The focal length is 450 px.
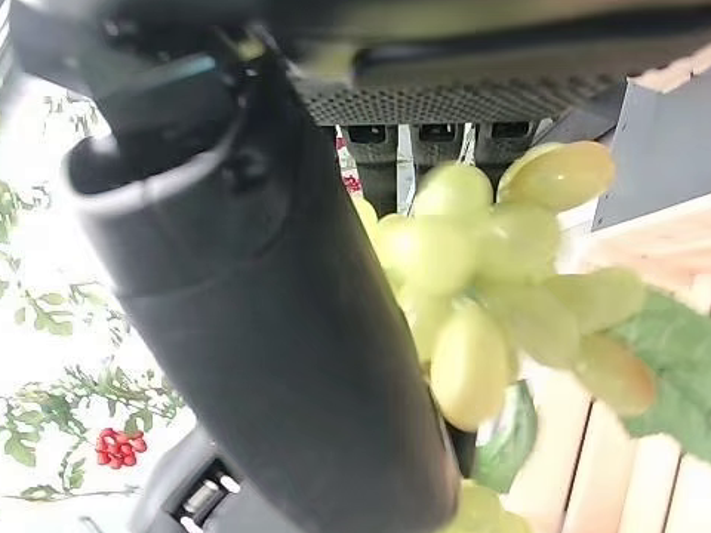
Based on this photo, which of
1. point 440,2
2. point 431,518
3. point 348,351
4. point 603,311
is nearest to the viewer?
point 440,2

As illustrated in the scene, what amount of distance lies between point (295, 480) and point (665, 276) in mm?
511

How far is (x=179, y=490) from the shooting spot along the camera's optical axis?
0.581 ft

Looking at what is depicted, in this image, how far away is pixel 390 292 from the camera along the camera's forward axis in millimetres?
74

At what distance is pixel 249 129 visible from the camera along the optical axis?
5.3cm

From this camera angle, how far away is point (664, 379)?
0.449ft

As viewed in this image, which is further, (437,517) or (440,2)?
(437,517)

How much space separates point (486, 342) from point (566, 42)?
6.7cm

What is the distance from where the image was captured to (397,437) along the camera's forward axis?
0.252 ft

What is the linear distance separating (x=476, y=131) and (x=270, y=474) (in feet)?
0.288

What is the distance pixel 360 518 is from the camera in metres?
0.081

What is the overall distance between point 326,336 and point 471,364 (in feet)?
0.159

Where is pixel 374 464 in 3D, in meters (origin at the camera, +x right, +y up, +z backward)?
(0.003, -0.033, -0.077)

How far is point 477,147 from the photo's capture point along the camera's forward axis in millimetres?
113

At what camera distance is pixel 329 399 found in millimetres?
68

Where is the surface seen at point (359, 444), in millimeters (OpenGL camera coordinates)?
(1, -29, -74)

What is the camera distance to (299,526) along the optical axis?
0.272 ft

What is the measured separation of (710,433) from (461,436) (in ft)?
0.317

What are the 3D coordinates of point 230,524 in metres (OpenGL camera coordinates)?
(-0.042, -0.087, -0.157)

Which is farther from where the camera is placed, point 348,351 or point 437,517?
point 437,517

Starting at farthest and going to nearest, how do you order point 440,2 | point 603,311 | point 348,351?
point 603,311, point 348,351, point 440,2

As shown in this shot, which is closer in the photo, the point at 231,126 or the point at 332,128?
the point at 231,126

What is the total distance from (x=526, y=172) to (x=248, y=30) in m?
0.082
